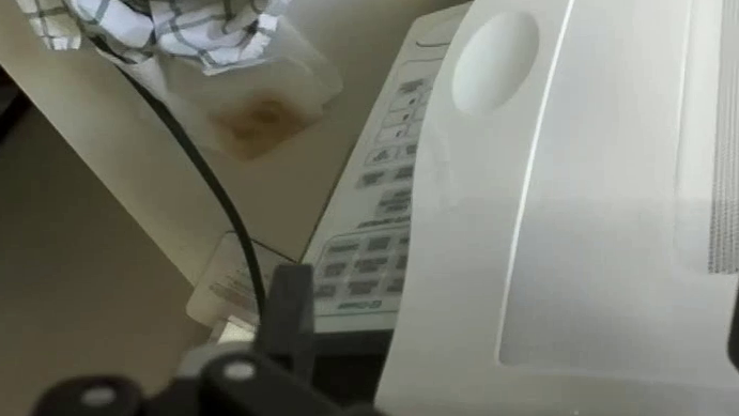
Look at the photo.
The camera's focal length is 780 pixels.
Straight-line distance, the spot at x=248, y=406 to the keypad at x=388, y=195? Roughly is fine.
24 cm
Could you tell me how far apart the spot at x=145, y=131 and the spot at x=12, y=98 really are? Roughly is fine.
146 cm
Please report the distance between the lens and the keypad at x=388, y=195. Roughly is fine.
34 cm
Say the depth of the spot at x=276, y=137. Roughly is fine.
61 cm
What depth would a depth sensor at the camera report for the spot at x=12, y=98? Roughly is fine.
193 cm
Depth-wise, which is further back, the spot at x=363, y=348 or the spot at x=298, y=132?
the spot at x=298, y=132
